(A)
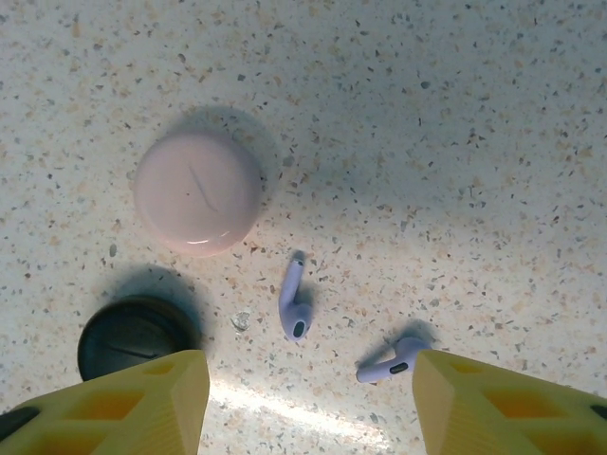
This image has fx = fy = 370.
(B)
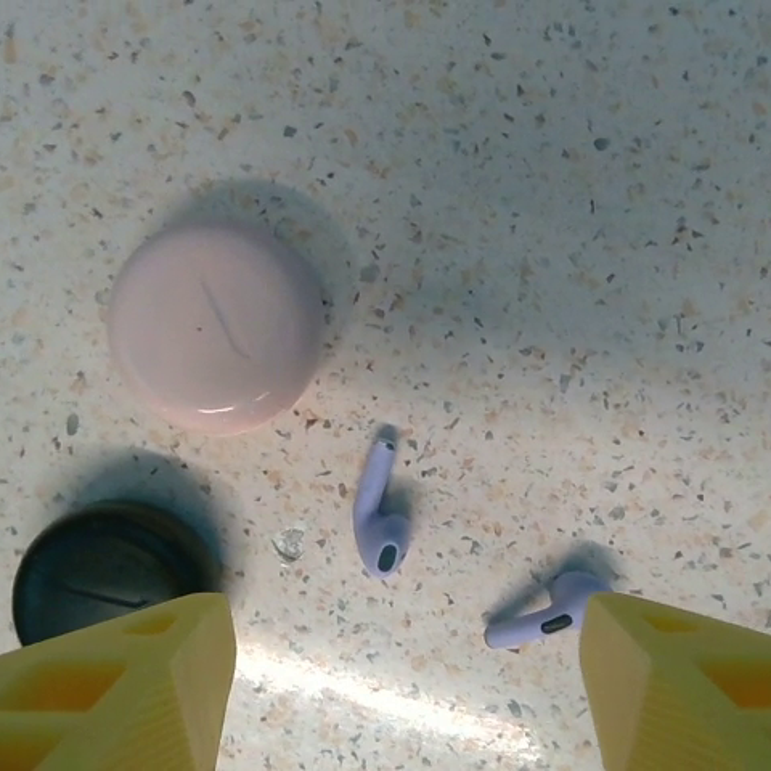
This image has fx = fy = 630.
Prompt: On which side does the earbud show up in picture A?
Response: right

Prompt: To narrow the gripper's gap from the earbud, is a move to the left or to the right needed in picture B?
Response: right

